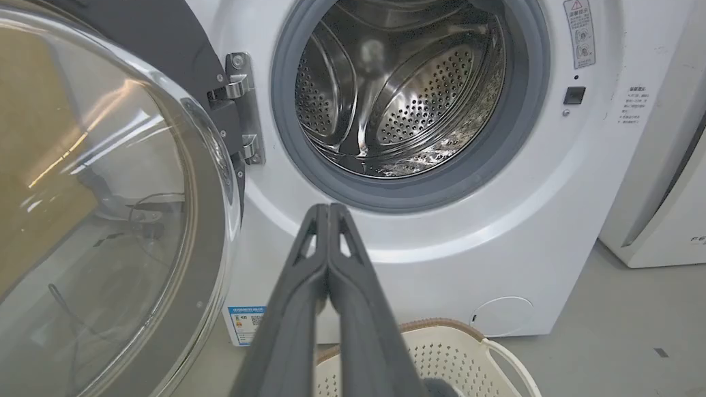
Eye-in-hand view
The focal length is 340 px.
What's the camera's distance to the spot at (127, 348)?
29.4 cm.
please estimate depth for the spot at (269, 37)
36.8 cm.
Is the spot at (427, 301) in excess of 30 cm from the lens? Write 1 for yes and 0 for no.
1
Please report the distance between the lens and the spot at (88, 17).
20.5 cm.
